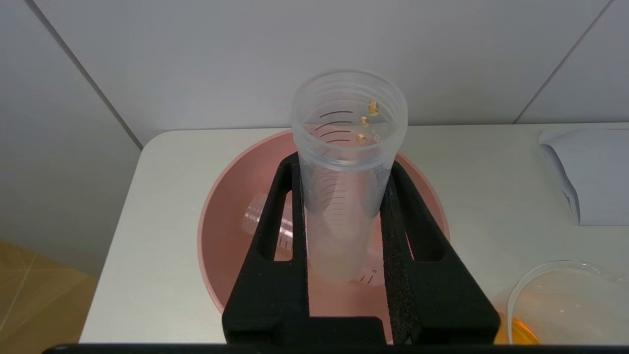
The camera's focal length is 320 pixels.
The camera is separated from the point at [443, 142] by 31.7 cm.
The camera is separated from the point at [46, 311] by 93.9 cm.
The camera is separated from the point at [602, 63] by 26.9 cm.
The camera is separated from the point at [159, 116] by 30.6 cm.
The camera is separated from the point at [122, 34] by 23.1 cm.
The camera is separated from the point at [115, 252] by 26.1 cm.
